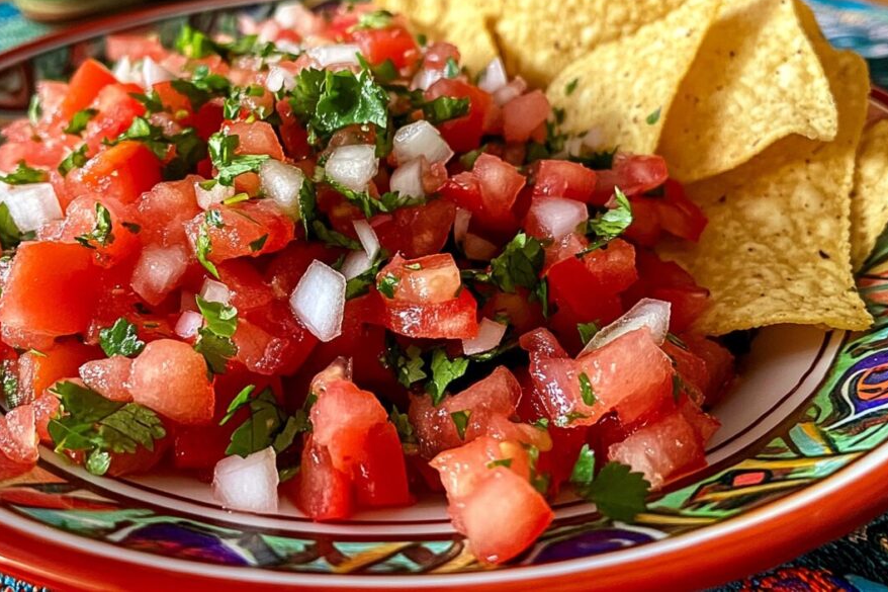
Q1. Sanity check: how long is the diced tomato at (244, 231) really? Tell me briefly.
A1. 1.9cm.

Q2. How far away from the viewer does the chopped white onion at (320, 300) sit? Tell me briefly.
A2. That's 24.8cm.

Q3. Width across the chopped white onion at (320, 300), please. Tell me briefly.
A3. I'd say 1.0cm.

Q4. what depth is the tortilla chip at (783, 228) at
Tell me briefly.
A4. Roughly 29.2cm from the viewpoint.

